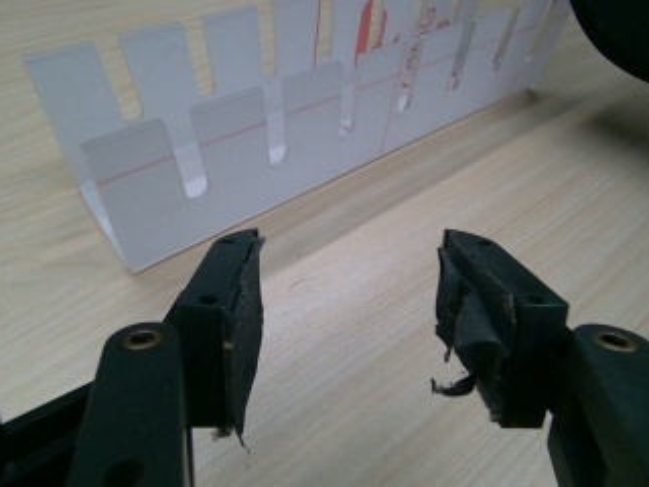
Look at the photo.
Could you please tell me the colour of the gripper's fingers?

Black

Range to the point at (x=41, y=25)? Report lengths in meters.

0.314 m

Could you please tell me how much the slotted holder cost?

Sorry, the photo can't tell me that.

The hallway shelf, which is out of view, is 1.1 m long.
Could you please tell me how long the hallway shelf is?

1.1 m

What is the range offset of the rack at (x=268, y=130) behind the point at (x=234, y=250)? Report lengths in meters.

0.088 m

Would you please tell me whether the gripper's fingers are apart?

Yes, they are.

